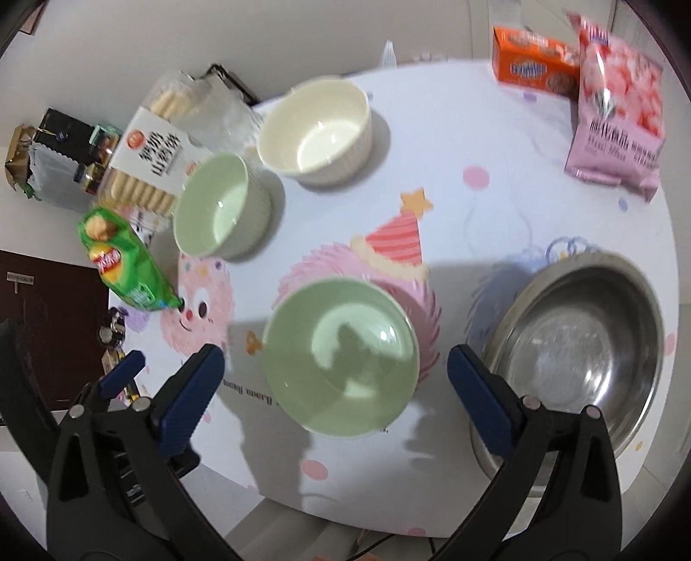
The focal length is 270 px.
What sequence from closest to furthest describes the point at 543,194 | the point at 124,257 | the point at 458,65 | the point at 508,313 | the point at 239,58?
1. the point at 508,313
2. the point at 543,194
3. the point at 458,65
4. the point at 124,257
5. the point at 239,58

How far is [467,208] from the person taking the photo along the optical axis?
0.671ft

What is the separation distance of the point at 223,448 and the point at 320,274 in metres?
0.271

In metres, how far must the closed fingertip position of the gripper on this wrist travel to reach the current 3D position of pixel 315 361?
0.110

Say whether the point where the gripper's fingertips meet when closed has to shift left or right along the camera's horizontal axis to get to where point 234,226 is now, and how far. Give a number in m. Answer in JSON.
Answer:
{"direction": "left", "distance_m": 0.091}

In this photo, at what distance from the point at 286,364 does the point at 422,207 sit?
0.178 meters

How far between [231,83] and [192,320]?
919 mm

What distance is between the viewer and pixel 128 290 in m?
0.286

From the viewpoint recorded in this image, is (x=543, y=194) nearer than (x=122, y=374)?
No

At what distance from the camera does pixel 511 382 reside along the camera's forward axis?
6.50 inches

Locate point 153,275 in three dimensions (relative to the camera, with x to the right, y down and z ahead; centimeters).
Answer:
(-24.5, 0.6, 30.0)

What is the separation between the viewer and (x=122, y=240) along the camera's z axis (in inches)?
10.26

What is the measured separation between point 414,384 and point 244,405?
213mm

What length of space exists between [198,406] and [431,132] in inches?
10.99

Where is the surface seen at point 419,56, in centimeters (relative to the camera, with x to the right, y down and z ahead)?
(30.0, -74.9, 66.7)

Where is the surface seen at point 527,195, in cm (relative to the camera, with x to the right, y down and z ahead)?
(17.1, -6.7, 18.2)

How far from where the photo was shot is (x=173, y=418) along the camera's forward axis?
0.063 metres

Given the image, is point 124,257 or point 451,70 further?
point 124,257

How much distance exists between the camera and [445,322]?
201mm

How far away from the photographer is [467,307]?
19.5 cm

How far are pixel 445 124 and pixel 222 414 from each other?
1.383 ft

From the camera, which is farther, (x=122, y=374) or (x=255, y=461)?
(x=255, y=461)

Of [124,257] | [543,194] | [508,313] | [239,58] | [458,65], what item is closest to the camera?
[508,313]

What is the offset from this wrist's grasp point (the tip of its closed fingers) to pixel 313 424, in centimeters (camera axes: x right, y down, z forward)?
(-1.7, 8.1, 4.8)

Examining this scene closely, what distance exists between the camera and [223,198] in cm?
31.0

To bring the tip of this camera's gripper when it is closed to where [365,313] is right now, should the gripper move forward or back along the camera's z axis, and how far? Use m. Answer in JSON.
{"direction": "forward", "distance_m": 0.087}

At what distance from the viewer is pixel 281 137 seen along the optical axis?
0.833 feet
